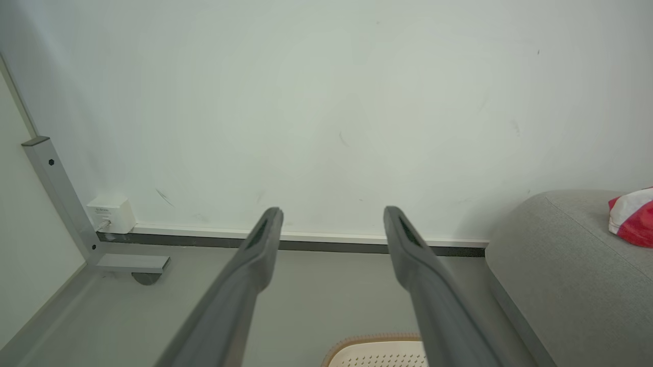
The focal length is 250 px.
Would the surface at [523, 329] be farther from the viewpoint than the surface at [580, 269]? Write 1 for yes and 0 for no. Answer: 1
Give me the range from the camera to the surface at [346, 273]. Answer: roughly 0.731 meters
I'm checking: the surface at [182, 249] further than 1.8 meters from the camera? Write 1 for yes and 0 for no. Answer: 0
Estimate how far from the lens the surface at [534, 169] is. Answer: roughly 0.669 meters
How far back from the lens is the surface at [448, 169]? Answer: roughly 0.663 meters
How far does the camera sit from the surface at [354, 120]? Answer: roughly 0.589 meters
